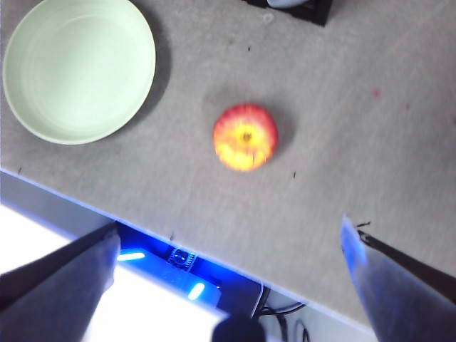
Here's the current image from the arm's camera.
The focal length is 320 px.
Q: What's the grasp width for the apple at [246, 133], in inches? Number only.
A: 2.6
